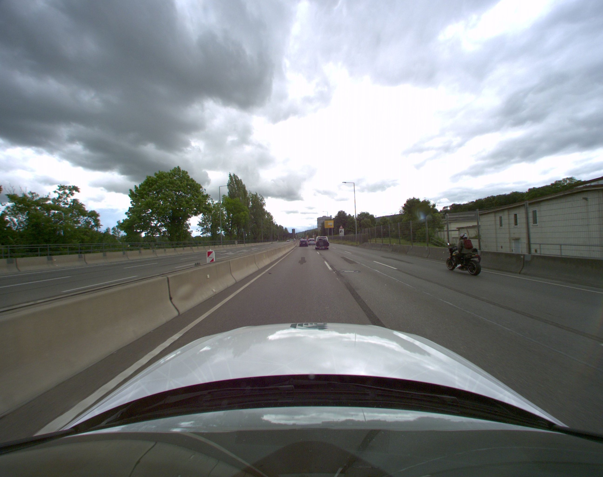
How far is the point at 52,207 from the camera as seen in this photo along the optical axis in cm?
1752

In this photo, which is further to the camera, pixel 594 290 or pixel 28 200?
pixel 28 200

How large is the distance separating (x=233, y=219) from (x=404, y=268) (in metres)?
52.1

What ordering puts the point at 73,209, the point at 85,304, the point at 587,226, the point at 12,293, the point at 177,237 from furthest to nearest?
the point at 177,237
the point at 73,209
the point at 587,226
the point at 12,293
the point at 85,304

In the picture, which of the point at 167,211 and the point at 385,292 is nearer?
the point at 385,292

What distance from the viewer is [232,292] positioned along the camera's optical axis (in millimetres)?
6538

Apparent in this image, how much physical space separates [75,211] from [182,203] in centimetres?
1103

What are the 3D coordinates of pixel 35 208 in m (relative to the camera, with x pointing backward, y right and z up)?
(-18.93, -22.71, 2.34)

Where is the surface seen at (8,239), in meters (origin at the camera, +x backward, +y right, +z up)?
(-17.12, -22.60, -0.13)

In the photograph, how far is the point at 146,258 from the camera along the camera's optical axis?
811 inches

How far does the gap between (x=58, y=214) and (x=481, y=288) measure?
27.2 m

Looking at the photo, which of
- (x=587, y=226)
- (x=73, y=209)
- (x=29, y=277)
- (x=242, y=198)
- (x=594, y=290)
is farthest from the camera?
(x=242, y=198)

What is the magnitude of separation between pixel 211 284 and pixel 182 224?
33461 millimetres

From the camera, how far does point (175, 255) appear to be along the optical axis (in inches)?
996

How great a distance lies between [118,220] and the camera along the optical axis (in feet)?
80.9

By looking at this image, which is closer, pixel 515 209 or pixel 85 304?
pixel 85 304

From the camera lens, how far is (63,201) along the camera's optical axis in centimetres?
2143

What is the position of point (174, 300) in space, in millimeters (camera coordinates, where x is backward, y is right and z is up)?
(-4727, -2749, -1306)

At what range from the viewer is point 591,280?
691cm

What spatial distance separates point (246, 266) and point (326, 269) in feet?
12.4

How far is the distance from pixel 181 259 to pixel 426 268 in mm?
18866

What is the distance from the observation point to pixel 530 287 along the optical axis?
6773mm

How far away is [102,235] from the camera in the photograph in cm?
2208
